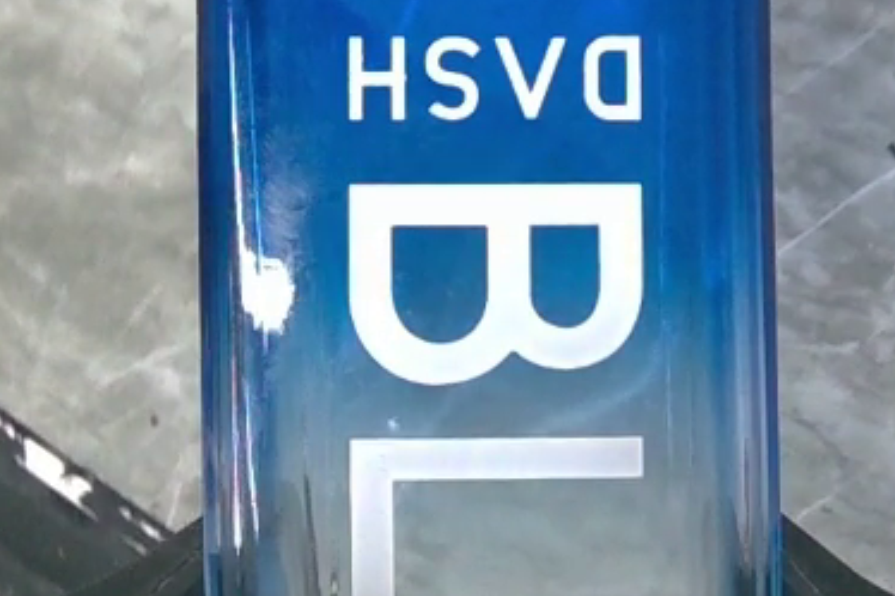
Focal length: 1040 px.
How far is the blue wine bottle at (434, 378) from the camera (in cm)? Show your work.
Real size ≈ 5.7 cm
Endpoints: (203, 383), (770, 373)
Apparent size = √((770 − 203)² + (383 − 373)²) = 567 px
Distance = focal length × real size ÷ apparent size = 1040 × 5.7 ÷ 567 = 10.5 cm
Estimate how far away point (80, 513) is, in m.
0.392
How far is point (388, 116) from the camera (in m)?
0.103
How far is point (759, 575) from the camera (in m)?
0.102
